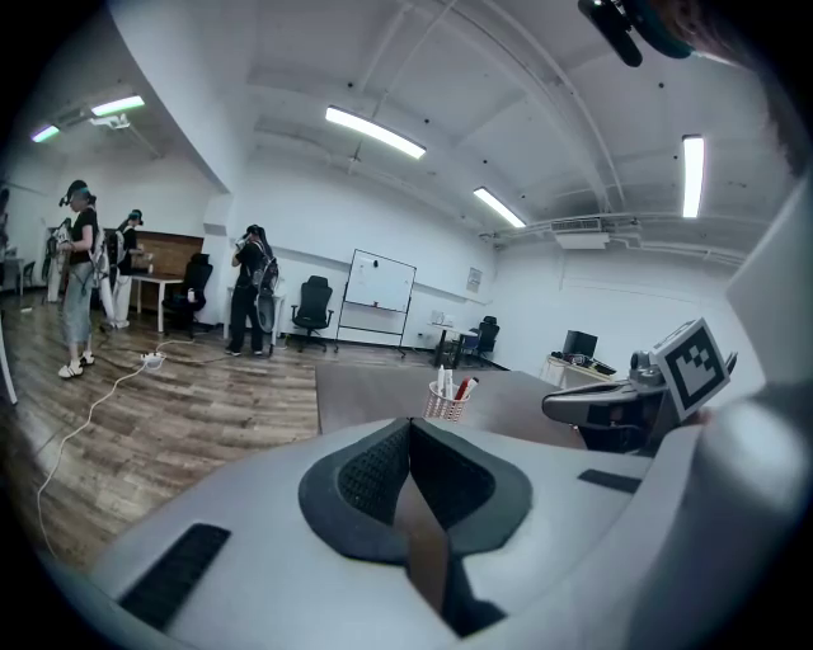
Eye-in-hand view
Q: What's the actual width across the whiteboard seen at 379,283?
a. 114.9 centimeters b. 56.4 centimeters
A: a.
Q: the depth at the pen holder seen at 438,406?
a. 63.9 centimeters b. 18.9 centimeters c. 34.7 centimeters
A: c.
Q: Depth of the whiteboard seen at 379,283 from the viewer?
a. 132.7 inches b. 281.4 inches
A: a.
